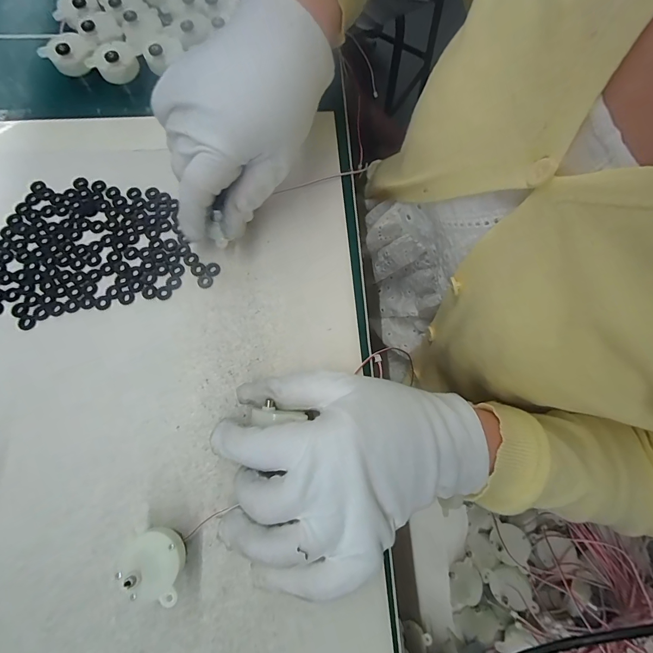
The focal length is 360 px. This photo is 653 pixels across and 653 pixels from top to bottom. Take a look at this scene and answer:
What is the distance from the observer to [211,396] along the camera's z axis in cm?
23.7

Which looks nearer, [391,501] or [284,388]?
[391,501]

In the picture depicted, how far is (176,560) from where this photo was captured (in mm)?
187

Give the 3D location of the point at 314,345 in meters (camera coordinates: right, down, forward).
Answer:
(-0.008, 0.013, 0.249)

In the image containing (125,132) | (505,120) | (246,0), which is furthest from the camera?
(125,132)

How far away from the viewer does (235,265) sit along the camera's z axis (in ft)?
0.870

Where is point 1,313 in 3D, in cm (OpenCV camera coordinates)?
(-22.5, -0.9, 24.7)

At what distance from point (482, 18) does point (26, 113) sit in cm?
35.3

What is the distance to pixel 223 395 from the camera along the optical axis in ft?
0.780

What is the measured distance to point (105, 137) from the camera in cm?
29.5

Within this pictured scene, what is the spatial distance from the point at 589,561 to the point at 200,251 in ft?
1.384

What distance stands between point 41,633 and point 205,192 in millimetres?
264

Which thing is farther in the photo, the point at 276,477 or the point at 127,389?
the point at 127,389

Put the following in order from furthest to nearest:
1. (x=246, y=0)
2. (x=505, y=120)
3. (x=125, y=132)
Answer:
(x=125, y=132) > (x=246, y=0) > (x=505, y=120)

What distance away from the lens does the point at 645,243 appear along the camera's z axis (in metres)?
0.148

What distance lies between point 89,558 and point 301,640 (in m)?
0.130

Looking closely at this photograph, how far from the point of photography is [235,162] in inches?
8.39

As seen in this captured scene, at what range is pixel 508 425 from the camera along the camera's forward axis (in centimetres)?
23.0

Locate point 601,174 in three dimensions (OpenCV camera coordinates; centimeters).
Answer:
(12.0, -6.7, 15.6)

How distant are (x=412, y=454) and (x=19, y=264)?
0.298 m

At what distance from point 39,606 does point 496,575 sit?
0.338 metres

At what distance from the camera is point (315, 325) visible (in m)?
0.254

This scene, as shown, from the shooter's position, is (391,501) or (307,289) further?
(307,289)
